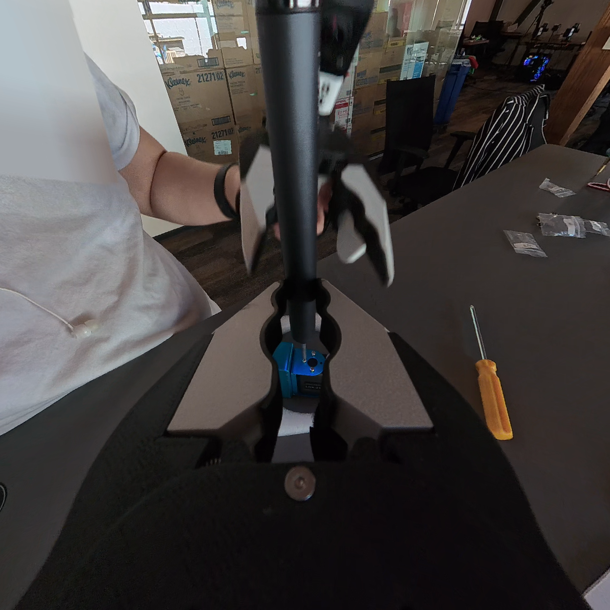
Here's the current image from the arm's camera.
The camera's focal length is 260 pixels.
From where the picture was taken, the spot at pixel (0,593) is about 6.2 inches away.
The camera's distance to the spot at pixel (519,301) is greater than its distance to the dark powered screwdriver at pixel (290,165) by 8.8 inches.
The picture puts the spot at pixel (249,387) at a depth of 2.9 inches.
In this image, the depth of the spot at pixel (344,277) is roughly 13.4 inches.
